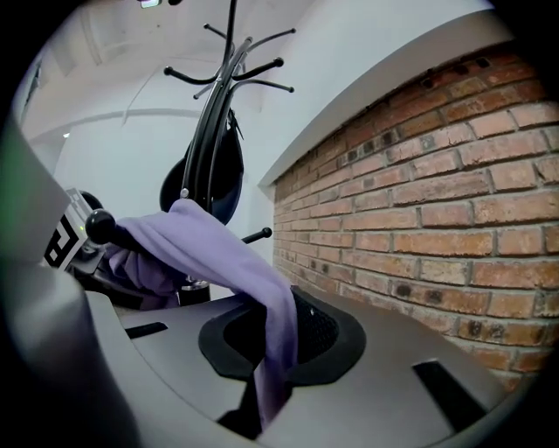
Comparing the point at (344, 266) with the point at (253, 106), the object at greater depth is the point at (253, 106).
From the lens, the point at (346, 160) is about 42 centimeters away.
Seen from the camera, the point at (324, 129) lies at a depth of 41 centimeters.
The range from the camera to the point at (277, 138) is 63 centimeters.
